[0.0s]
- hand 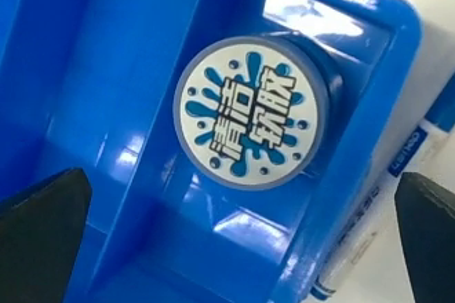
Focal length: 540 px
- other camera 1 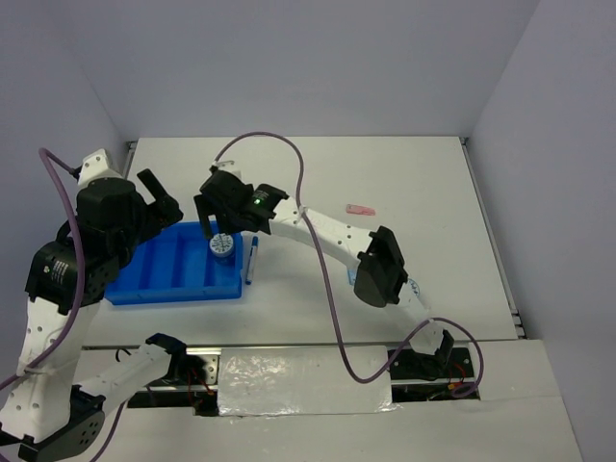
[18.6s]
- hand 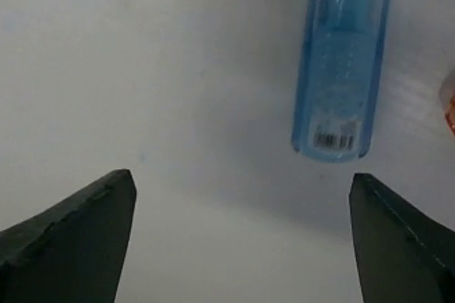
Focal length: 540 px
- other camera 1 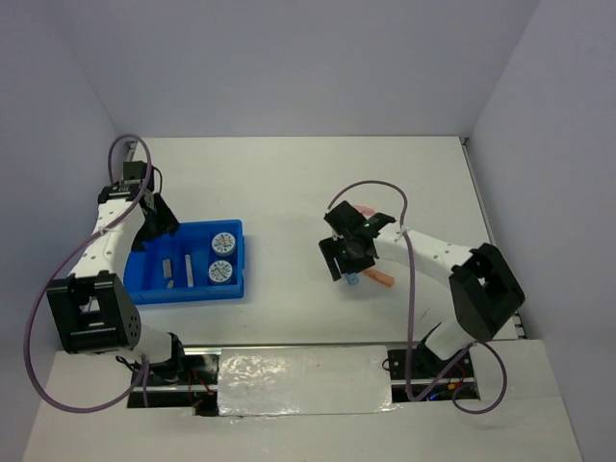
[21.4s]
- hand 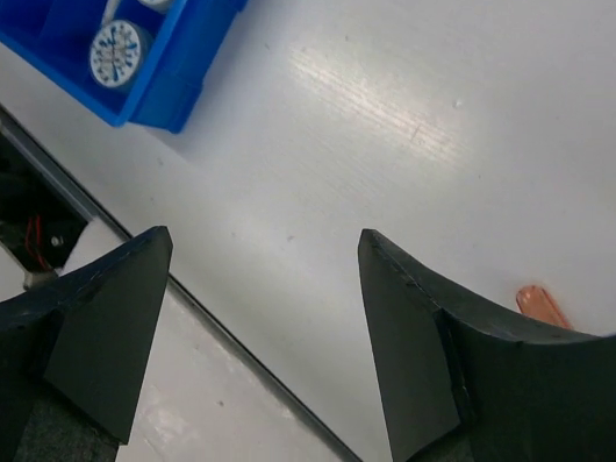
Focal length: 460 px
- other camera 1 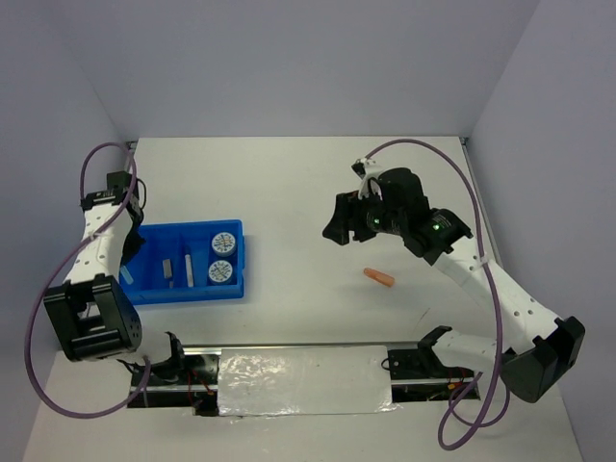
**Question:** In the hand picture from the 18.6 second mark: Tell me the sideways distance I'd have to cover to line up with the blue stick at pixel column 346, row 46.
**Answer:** 1.2 inches to the right

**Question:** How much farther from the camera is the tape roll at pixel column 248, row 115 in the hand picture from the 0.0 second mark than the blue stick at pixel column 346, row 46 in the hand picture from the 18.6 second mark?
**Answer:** 2.3 inches

